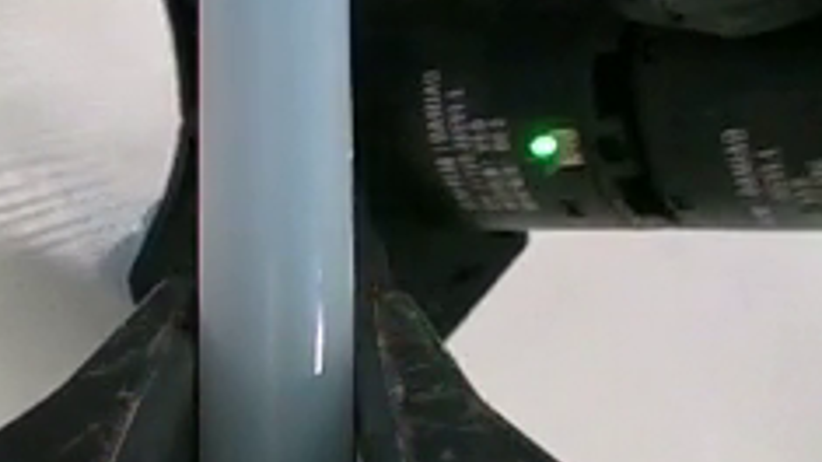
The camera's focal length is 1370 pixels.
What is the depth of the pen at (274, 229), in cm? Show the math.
Actual size: about 1.3 cm
Edges: (201, 229), (351, 229)
Size in the image = 351 - 201 = 150 px
Depth = focal length * actual size / size in the image = 1370 * 1.3 / 150 = 11.9 cm
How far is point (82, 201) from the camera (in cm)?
35.6
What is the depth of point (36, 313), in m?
0.335
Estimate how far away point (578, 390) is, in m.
0.421
